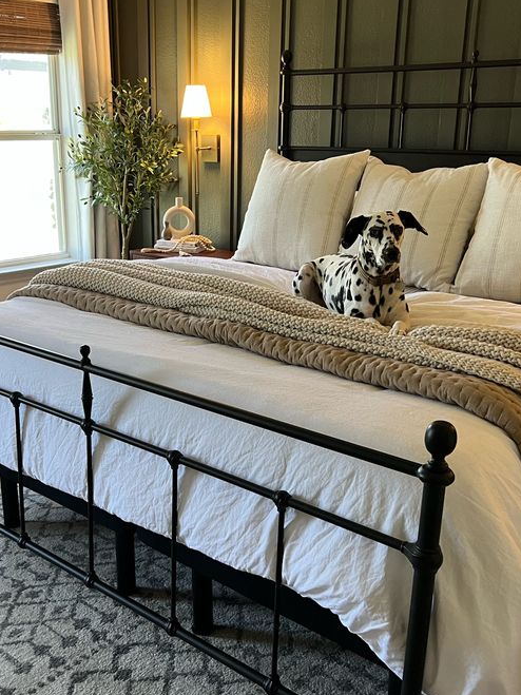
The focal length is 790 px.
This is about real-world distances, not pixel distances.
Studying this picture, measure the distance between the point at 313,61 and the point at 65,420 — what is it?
8.59ft

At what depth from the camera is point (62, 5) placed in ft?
15.0

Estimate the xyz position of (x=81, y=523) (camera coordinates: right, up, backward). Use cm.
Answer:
(-64, -64, -278)

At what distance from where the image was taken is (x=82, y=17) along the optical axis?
4.59 metres

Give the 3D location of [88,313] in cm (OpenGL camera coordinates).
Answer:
(-56, 11, -254)

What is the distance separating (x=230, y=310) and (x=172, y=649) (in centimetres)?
96

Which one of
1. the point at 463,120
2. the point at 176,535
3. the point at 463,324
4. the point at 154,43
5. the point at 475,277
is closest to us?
the point at 176,535

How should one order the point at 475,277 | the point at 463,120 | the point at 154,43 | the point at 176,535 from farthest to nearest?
1. the point at 154,43
2. the point at 463,120
3. the point at 475,277
4. the point at 176,535

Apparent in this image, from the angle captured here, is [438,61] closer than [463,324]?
No

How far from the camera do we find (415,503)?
4.96ft

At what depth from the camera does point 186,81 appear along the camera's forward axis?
461cm

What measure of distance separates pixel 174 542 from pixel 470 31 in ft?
8.73

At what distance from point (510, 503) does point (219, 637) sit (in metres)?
0.98

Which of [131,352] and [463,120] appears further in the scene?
[463,120]

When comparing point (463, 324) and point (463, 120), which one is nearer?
point (463, 324)

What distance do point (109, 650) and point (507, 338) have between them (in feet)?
4.43

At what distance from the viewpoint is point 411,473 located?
1.37 metres

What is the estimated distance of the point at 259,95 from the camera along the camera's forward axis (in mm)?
4280

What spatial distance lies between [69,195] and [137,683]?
3570mm

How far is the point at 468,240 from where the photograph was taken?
308 centimetres

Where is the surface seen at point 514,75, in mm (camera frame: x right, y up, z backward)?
(1062, 1140, -3397)

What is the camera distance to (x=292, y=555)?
168 centimetres

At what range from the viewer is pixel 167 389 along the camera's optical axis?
1.80 metres
